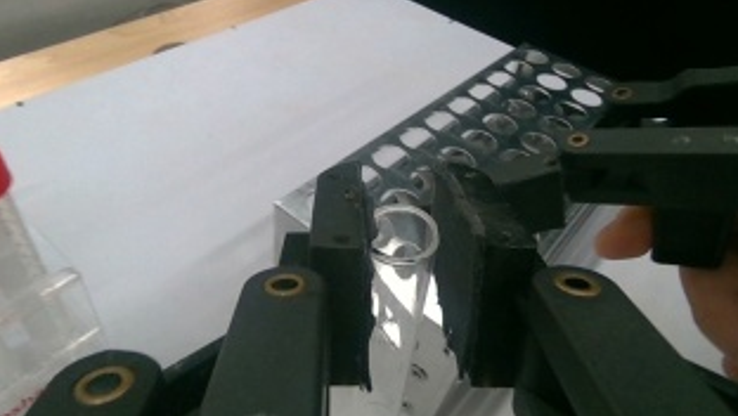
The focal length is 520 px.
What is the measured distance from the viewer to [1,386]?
18.6 centimetres

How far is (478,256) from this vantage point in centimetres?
8.2

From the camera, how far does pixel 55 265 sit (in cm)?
18.9

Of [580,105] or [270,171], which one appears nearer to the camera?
[580,105]

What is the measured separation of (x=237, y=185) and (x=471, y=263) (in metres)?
0.268

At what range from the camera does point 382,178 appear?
0.797 ft

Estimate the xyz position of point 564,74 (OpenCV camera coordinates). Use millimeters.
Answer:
(128, -88, 341)

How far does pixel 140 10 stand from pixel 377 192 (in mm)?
2037

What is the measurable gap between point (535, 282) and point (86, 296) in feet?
0.598

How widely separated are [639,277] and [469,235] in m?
0.278

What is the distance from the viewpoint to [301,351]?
2.38 inches

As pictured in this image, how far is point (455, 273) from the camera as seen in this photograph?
0.094 meters

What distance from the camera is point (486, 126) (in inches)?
11.22

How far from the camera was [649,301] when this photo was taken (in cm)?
30.7

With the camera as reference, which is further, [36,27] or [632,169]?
[36,27]

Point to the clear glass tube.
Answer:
[400, 296]

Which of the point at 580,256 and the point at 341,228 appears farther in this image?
the point at 580,256

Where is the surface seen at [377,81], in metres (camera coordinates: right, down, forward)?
(0.007, -0.110, 0.445)
